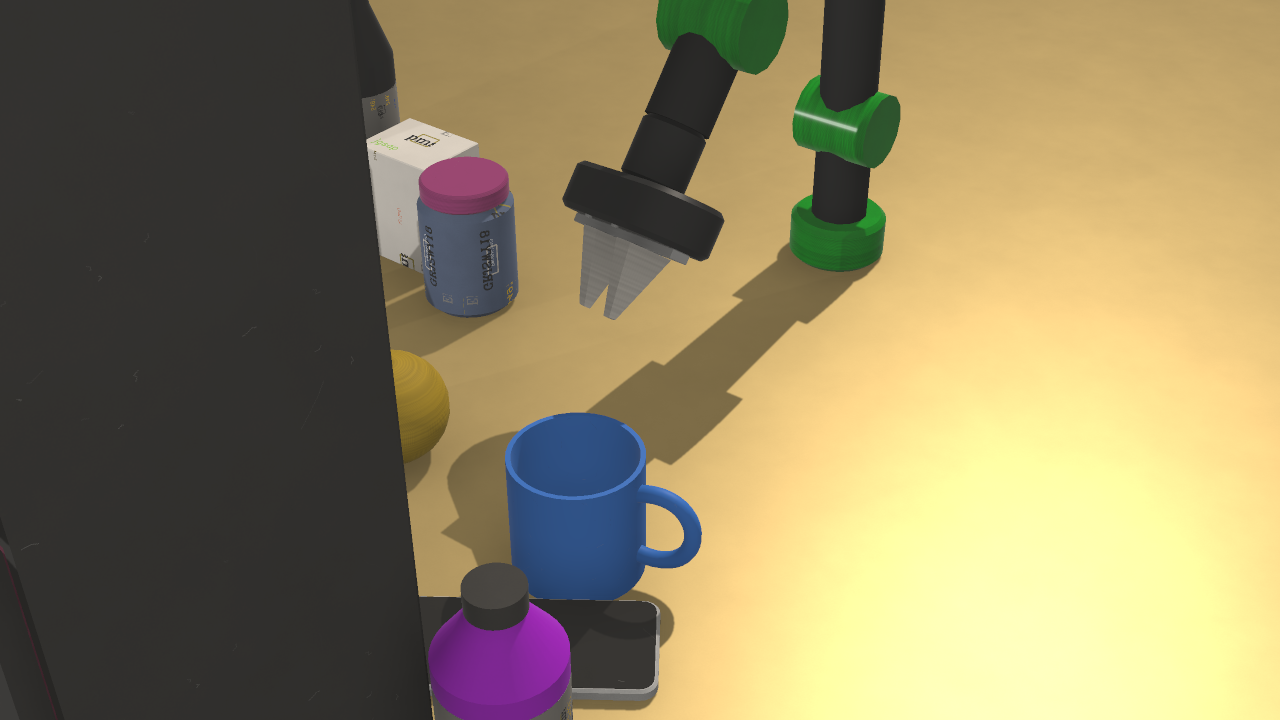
What distance is the jar at (467, 236) from the camera at (mm)? Number only.
Answer:
1050
Can you tell if the bottle at (500, 654) is more than 1000 millimetres away from the camera? True or false?
Answer:
False.
Estimate the distance that separates the spot at (1238, 20) and the jar at (467, 236). Measure in mm. Number only.
Answer:
932
The mug at (588, 527) nearer to the lens than the spot at (30, 110)? True or false?
Answer:
False.
From the camera's viewpoint, is the spot at (995, 241) closer in than the spot at (1238, 20)? True or false?
Answer:
True.
Note to self: check how much farther the spot at (425, 381) is from the camera than the spot at (483, 593). Measure in mm. Number only.
Answer:
262
What depth does the camera see the spot at (1202, 319) at (mm)? Number only.
Answer:
1092
